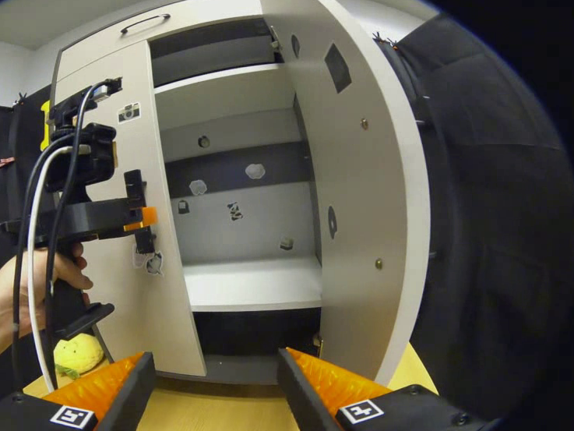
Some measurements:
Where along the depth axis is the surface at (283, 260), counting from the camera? 24.7 inches
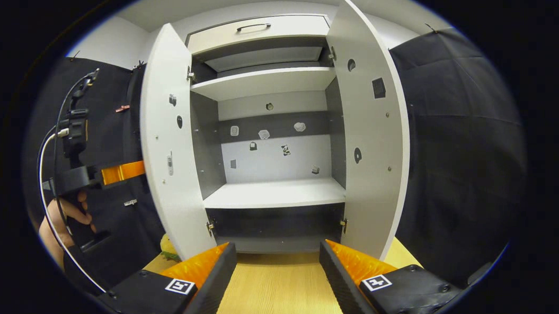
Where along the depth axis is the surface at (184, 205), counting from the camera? 15.8 inches
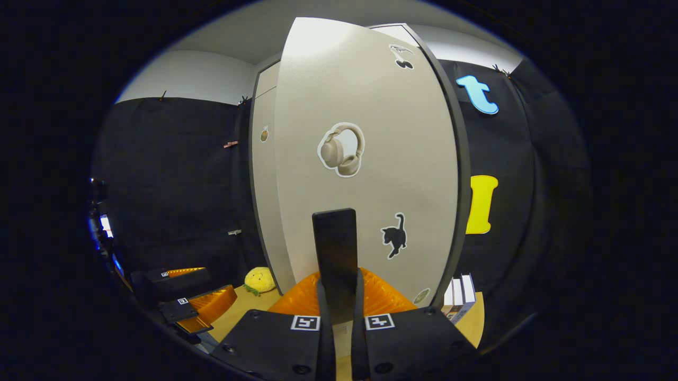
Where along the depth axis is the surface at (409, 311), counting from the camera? 2.4 inches
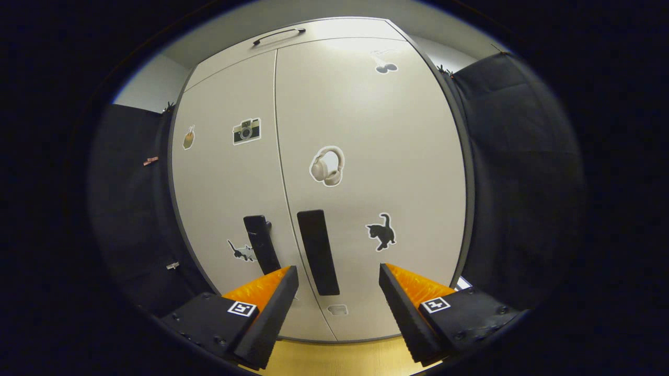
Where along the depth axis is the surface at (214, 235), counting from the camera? 8.7 inches
